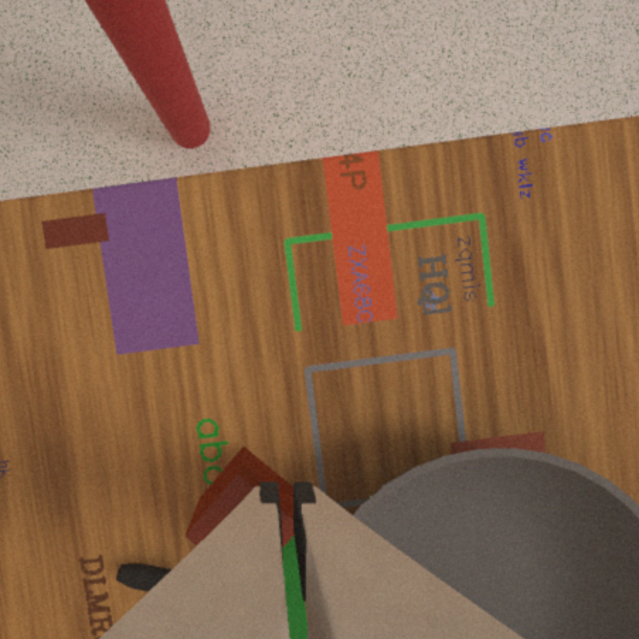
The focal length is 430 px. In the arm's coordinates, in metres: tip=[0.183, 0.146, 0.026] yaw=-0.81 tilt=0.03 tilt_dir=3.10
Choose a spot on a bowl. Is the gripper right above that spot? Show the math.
Bowl: at (540, 551)
Going straight down, the gripper lands at: (283, 463)
Error right in the picture ≈ 0.107 m
Error up in the picture ≈ -0.034 m
Picture right, in the arm's axes = (cos(yaw), sin(yaw)) = (cos(-0.81), sin(-0.81)) = (0.689, -0.724)
Picture up, in the arm's axes = (-sin(yaw), cos(yaw)) = (0.724, 0.689)
Move = error right * picture right + error up * picture up = 0.107 * (0.689, -0.724) + (-0.034) * (0.724, 0.689) = (0.049, -0.101) m
Goal = tip + move = (0.183, 0.146) + (0.049, -0.101) = (0.232, 0.045) m
Distance to move = sqrt(0.049^2 + (-0.101)^2) = 0.112 m
Lined up (within 0.02 m)? 0.112 >= 0.02, so no
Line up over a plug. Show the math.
Plug: at (140, 575)
Going straight down, the gripper lands at: (283, 463)
Error right in the picture ≈ -0.058 m
Error up in the picture ≈ -0.045 m
Picture right, in the arm's axes = (cos(yaw), sin(yaw)) = (cos(-0.81), sin(-0.81)) = (0.689, -0.724)
Picture up, in the arm's axes = (-sin(yaw), cos(yaw)) = (0.724, 0.689)
Move = error right * picture right + error up * picture up = -0.058 * (0.689, -0.724) + (-0.045) * (0.724, 0.689) = (-0.073, 0.011) m
Goal = tip + move = (0.183, 0.146) + (-0.073, 0.011) = (0.110, 0.157) m
Distance to move = sqrt((-0.073)^2 + 0.011^2) = 0.074 m
Lined up before the move (within 0.02 m)? 0.074 >= 0.02, so no
